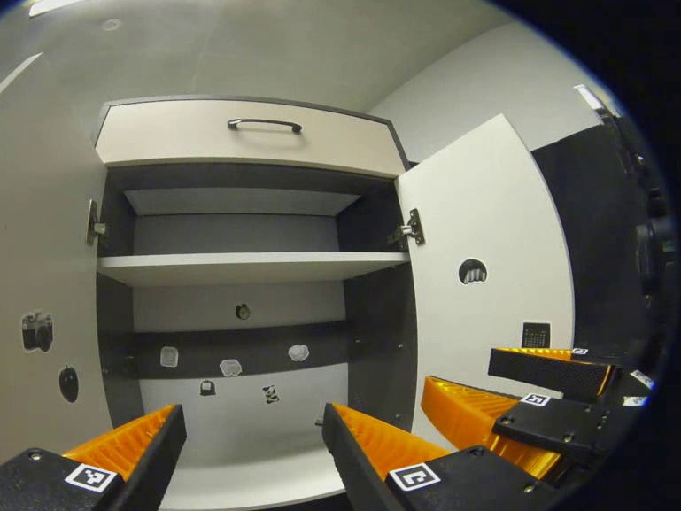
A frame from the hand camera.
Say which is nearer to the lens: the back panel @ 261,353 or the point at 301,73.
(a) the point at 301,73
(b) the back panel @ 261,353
b
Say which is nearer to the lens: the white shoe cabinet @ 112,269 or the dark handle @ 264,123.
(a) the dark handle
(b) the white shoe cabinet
b
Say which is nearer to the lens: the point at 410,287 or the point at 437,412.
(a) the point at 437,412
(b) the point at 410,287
a
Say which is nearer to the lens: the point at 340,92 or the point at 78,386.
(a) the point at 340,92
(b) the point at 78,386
b
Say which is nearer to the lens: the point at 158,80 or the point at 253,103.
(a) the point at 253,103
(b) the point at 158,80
a
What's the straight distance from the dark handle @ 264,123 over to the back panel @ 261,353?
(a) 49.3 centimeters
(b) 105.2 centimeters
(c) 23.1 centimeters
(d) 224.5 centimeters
a
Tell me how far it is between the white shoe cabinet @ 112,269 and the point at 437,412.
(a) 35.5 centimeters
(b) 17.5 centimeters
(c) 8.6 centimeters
a
